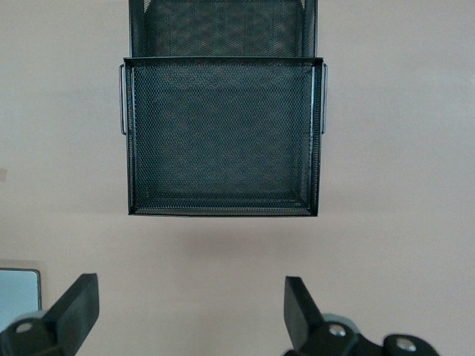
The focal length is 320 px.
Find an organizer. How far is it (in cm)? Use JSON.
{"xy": [223, 80], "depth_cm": 53.8}
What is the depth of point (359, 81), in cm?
53.7
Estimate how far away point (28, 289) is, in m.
0.582
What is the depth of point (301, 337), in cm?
11.9
